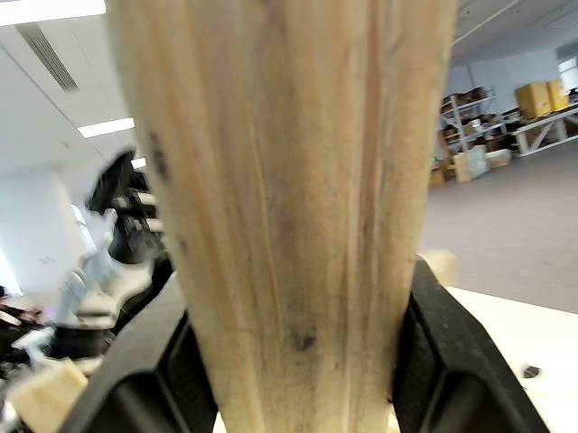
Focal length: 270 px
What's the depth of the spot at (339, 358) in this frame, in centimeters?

6.2

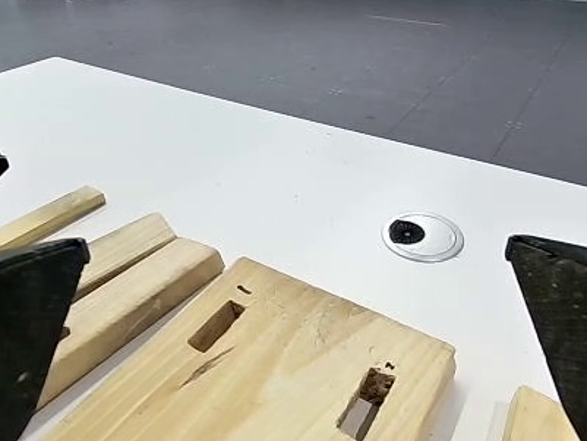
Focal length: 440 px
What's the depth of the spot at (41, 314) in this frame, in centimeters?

7.8

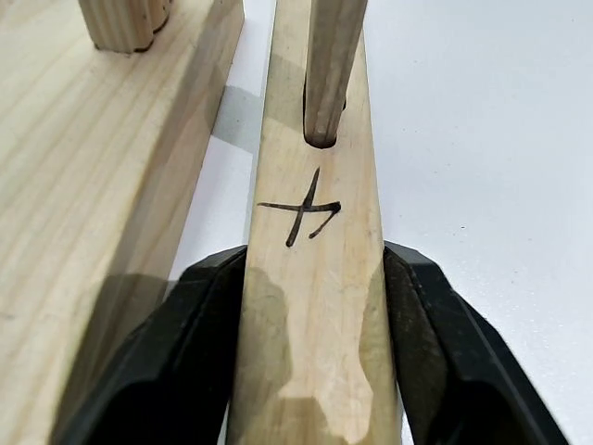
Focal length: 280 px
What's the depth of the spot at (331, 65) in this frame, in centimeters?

7.7

